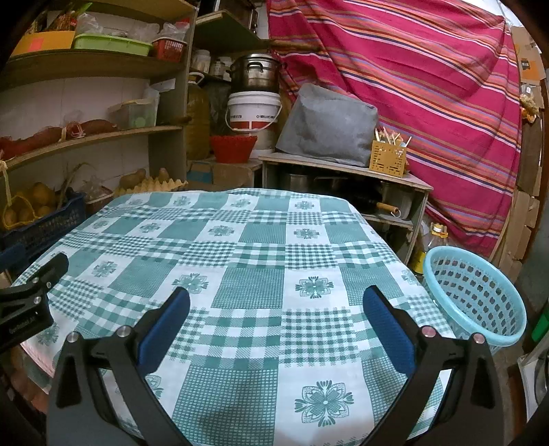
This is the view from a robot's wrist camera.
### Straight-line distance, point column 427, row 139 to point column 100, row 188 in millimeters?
1576

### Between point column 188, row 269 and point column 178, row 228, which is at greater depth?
point column 178, row 228

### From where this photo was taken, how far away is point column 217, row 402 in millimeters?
119

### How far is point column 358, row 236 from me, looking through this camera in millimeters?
385

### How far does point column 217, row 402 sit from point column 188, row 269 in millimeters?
193

